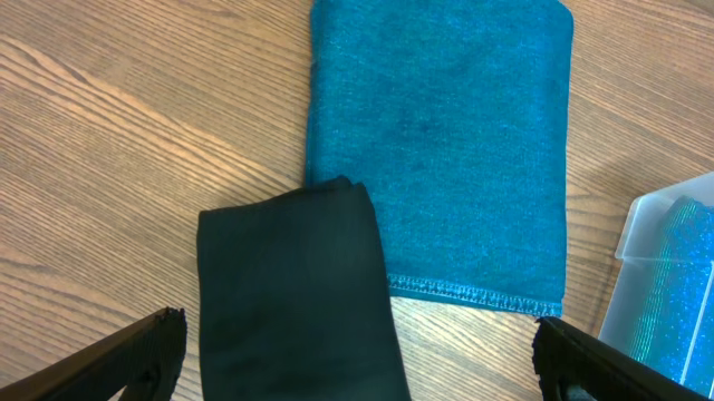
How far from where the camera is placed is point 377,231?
259mm

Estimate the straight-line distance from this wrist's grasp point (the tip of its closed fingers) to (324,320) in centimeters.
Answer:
16.5

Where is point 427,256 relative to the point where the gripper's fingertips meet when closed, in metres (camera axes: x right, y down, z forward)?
(0.054, 0.008, 0.182)

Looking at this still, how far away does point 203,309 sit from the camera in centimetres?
26.7

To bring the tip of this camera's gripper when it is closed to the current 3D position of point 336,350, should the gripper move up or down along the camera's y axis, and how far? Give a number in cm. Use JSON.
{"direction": "down", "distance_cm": 6.9}

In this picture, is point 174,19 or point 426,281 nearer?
point 426,281

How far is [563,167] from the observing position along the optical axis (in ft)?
0.995

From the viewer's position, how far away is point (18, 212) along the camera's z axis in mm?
310

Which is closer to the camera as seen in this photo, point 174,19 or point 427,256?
point 427,256

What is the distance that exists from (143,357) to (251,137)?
0.278 meters

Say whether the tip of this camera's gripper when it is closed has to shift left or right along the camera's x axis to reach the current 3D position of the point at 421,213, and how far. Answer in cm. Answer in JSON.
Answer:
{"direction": "right", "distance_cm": 4.9}

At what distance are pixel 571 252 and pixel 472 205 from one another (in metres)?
0.134

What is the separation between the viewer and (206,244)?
271 millimetres

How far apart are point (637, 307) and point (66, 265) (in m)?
0.486

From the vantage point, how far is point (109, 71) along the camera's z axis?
336mm

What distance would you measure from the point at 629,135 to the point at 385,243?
11.25 inches

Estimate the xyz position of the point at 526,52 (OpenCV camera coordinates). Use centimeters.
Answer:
(14.0, -12.4, 29.9)

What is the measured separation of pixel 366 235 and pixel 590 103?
287 mm

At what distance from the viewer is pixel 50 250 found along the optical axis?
306mm

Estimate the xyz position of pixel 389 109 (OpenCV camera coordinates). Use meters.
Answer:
(0.026, -0.075, 0.293)

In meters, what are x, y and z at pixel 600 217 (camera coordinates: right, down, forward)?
(0.233, 0.015, 0.346)

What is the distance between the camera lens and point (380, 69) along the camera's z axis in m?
0.296

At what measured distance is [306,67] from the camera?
35.1cm
